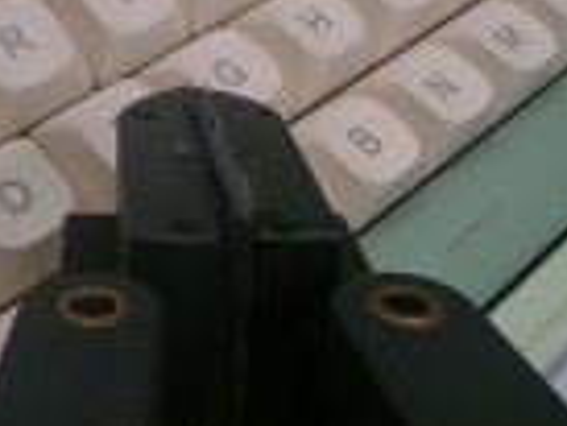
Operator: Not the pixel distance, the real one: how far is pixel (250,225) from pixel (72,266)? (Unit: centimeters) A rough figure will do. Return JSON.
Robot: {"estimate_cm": 2}
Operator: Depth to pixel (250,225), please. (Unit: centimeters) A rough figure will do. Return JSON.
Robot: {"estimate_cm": 8}
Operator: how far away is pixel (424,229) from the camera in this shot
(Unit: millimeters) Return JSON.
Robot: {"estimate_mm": 129}
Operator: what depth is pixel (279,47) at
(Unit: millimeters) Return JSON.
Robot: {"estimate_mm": 134}
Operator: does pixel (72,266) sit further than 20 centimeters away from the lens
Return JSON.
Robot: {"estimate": false}
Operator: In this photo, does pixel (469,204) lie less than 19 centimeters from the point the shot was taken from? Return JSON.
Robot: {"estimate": true}
